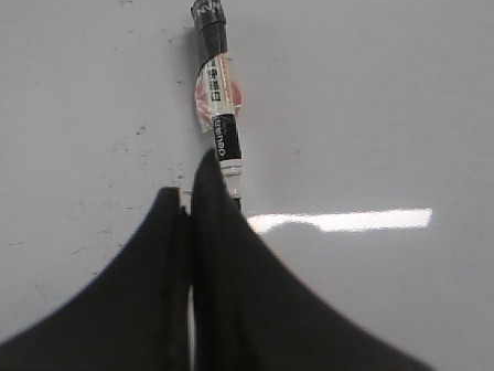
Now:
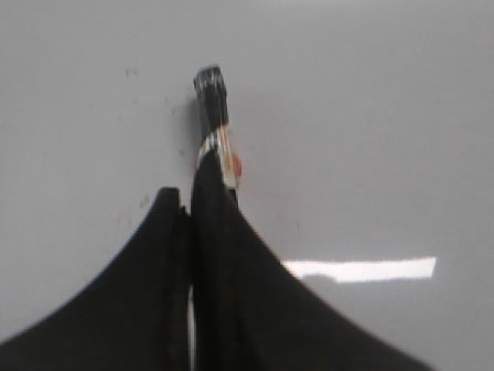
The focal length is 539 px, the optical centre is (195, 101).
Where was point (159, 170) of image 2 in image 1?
[155, 100]
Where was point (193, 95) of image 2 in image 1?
[191, 23]
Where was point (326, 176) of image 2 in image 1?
[328, 104]
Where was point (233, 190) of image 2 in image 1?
[231, 118]
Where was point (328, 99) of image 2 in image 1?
[330, 27]
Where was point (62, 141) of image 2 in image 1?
[55, 72]
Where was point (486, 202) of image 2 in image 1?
[491, 128]
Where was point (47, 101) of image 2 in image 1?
[39, 31]
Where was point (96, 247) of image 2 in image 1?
[93, 177]
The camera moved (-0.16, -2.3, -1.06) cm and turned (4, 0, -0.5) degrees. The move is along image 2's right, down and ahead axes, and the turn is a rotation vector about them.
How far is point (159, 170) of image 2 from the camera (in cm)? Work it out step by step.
Same point in image 1: (155, 100)
Lens distortion: small
Without the rotation = (155, 100) rotated by (-4, 0, 0.5) degrees = (155, 137)
Parallax in y = 137 - 170 = -33 px
Pixels from centre = 137 - 101 = 36 px
Depth = (focal length * move down - pixels from centre * move ahead) / parallax = (539 * (-2.3) - 36 * (-1.06)) / (-33) = (-1239.7 - (-38.16)) / (-33) = -1201.54 / (-33) = 36.4 cm
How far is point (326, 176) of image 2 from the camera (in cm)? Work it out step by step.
Same point in image 1: (328, 104)
Lens distortion: small
Without the rotation = (328, 104) rotated by (-4, 0, 0.5) degrees = (328, 143)
Parallax in y = 143 - 176 = -33 px
Pixels from centre = 143 - 101 = 42 px
Depth = (focal length * move down - pixels from centre * move ahead) / parallax = (539 * (-2.3) - 42 * (-1.06)) / (-33) = (-1239.7 - (-44.52)) / (-33) = -1195.18 / (-33) = 36.2 cm
